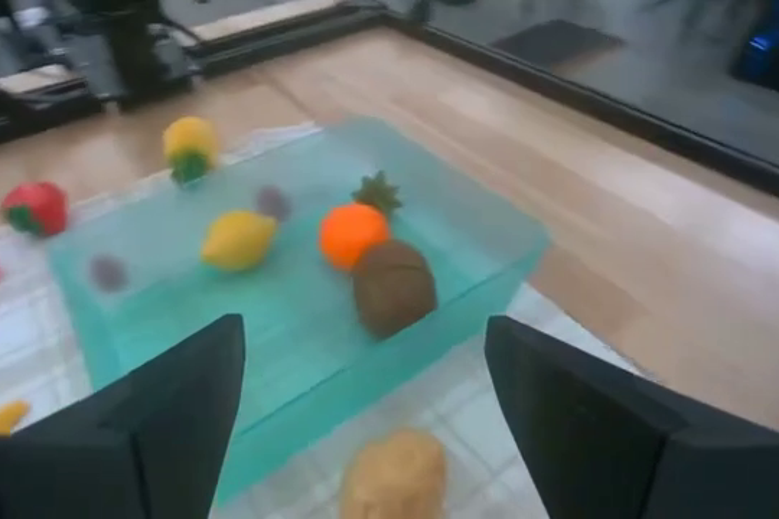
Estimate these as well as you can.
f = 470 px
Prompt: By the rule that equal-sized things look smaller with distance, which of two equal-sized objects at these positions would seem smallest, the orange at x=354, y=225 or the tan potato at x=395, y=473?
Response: the orange

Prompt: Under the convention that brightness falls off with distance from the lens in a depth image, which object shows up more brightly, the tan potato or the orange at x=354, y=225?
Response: the tan potato

